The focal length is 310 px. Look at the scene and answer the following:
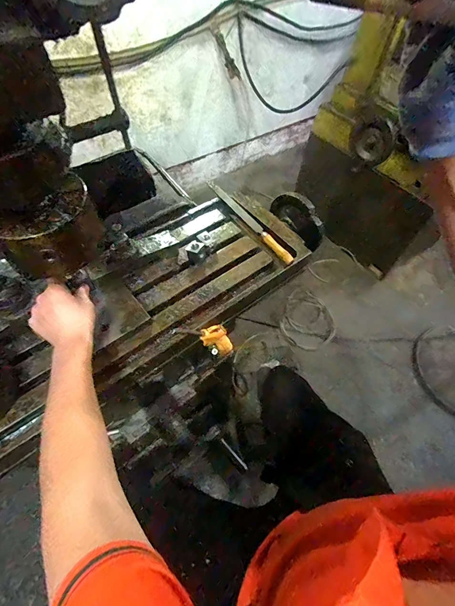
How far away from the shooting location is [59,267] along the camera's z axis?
0.46m

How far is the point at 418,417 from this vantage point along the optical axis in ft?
4.41

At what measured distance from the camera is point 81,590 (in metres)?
0.20

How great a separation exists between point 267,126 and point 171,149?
729 millimetres

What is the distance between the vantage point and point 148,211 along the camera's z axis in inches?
24.24

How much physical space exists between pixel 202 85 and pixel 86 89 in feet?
2.03

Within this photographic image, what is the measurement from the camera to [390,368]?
1.47 metres

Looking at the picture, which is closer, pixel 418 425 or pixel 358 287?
pixel 418 425

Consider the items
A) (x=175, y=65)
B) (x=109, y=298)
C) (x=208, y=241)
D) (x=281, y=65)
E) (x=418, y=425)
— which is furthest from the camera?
(x=281, y=65)

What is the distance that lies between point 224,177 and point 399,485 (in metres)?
1.97

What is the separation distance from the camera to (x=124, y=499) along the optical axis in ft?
0.92

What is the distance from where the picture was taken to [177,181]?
6.393ft

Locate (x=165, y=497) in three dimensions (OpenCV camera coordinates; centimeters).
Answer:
(-11.3, 35.6, 56.2)

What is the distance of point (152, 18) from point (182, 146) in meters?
0.60

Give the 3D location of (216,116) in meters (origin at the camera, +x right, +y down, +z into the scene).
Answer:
(-0.066, -1.101, 1.808)

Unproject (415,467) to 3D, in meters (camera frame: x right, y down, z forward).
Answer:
(0.737, 0.643, 1.200)

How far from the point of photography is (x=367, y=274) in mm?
1717

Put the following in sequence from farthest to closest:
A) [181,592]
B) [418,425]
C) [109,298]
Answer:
[418,425]
[109,298]
[181,592]

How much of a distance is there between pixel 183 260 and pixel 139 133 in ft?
4.43

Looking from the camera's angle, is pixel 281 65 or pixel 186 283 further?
pixel 281 65

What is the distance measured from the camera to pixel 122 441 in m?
0.57

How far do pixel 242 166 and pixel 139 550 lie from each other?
7.487 feet

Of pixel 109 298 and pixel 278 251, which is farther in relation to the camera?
pixel 278 251
